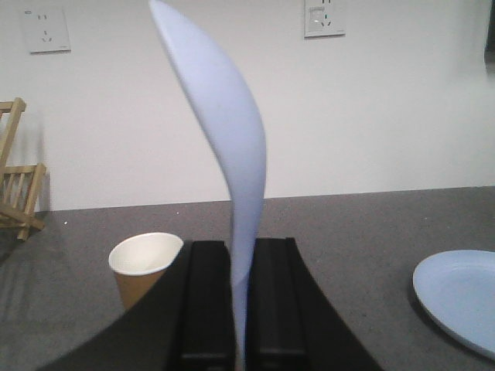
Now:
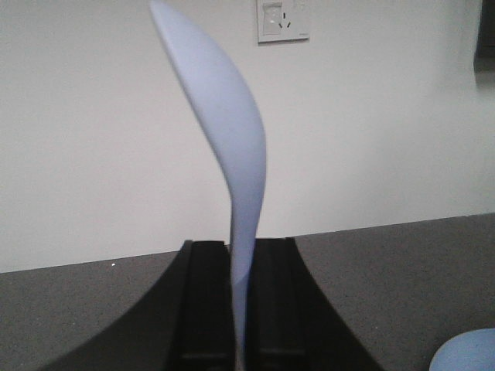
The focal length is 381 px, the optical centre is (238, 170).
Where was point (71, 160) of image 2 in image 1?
[160, 124]
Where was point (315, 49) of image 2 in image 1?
[349, 42]
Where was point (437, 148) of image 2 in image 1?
[452, 126]
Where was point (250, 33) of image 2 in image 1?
[298, 30]
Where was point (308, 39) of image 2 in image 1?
[345, 34]
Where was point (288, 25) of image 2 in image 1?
[329, 23]
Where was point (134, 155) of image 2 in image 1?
hidden
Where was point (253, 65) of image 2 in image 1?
[299, 54]
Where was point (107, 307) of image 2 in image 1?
[185, 229]
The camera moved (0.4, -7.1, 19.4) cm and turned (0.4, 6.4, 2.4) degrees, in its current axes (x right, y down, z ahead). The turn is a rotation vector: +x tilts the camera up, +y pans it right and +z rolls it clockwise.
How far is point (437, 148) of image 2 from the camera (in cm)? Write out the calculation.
In image 1: (452, 126)
Lens distortion: small
Without the rotation = (452, 126) rotated by (-0.4, -6.4, -2.4) degrees = (397, 123)
Disparity in x = 397 − 437 = -40 px
Pixels from centre = 397 − 238 = 159 px
Depth = (focal length × move right − pixels from centre × move ahead) ÷ disparity = (381 × 0.4 − 159 × 19.4) ÷ (-40) = (152.4 − 3084.6) ÷ (-40) = -2932.2 ÷ (-40) = 73.3 cm
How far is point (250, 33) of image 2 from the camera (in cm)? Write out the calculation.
In image 1: (298, 30)
Lens distortion: small
Without the rotation = (298, 30) rotated by (-0.4, -6.4, -2.4) degrees = (249, 33)
Disparity in x = 249 − 250 = -1 px, too small to triangulate
Depth ≈ 60.8 cm
